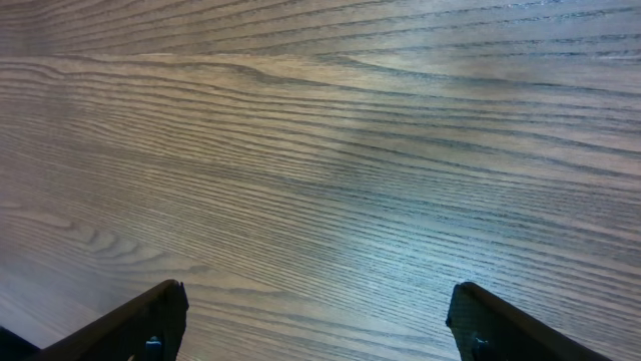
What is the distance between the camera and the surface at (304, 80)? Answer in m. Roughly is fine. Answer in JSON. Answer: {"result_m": 0.18}
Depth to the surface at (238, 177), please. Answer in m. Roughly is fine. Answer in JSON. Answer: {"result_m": 0.22}
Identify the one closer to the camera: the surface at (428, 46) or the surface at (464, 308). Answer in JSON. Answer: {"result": "surface at (464, 308)"}
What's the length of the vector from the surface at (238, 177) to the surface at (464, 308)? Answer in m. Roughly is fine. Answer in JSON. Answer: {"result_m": 0.17}
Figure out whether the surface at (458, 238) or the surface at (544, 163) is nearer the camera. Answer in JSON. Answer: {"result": "surface at (544, 163)"}
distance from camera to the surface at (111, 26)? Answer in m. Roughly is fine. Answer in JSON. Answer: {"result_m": 0.23}
